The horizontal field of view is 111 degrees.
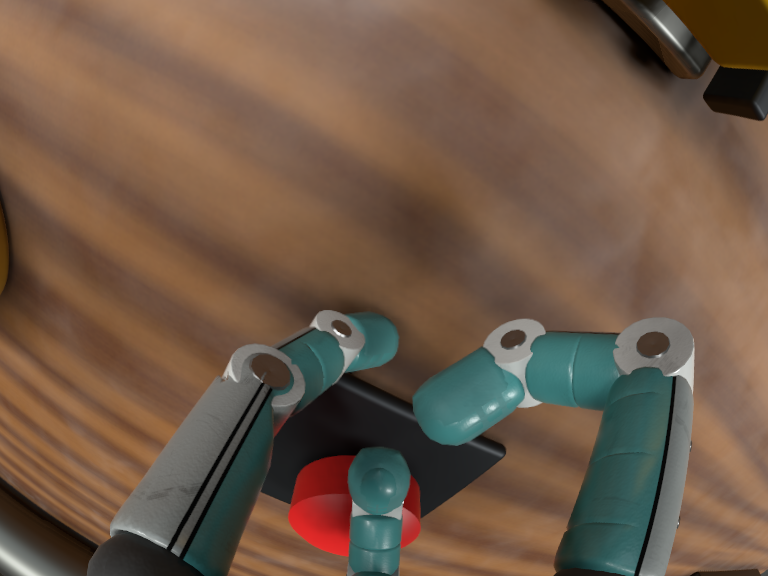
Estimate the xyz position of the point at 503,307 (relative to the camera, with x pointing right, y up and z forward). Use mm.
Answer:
(42, -7, 135)

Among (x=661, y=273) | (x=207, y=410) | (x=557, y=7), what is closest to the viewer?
(x=207, y=410)

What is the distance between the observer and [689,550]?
26.2cm

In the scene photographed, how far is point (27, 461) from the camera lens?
0.743ft

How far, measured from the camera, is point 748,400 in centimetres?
15.9

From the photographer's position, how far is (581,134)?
10.6 centimetres

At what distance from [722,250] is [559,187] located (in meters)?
0.08

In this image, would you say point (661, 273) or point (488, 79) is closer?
point (488, 79)

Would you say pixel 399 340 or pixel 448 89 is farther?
pixel 399 340

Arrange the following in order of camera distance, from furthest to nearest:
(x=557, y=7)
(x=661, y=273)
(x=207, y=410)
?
(x=661, y=273) → (x=557, y=7) → (x=207, y=410)

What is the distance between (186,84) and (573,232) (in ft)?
0.44

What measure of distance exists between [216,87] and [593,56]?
116mm

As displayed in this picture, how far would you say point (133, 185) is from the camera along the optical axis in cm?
11.8

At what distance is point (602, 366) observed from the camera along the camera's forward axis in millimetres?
71

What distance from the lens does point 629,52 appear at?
0.09m

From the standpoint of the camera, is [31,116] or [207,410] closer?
[207,410]

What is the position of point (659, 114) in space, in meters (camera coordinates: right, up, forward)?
(0.091, 0.057, 0.100)

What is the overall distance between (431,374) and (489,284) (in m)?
0.04

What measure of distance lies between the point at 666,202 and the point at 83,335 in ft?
0.83

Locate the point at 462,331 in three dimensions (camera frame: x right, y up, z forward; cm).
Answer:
(2.8, -1.6, 14.0)

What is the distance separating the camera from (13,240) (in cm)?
12.9

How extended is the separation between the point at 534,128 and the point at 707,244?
8.9 cm

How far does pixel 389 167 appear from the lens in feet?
0.38
